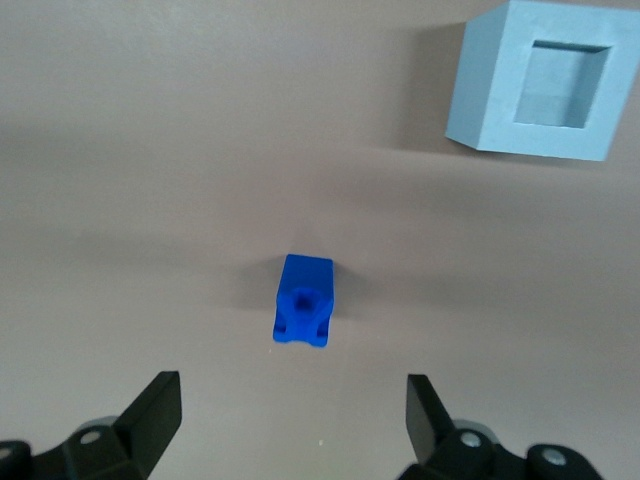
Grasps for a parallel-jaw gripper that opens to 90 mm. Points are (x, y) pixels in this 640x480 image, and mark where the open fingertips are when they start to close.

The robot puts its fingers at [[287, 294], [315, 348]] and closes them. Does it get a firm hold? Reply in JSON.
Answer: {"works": false, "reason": "finger_hits_object"}

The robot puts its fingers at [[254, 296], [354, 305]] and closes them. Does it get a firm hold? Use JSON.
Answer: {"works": true}

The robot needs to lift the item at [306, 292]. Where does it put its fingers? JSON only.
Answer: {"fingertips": [[264, 302], [342, 313]]}

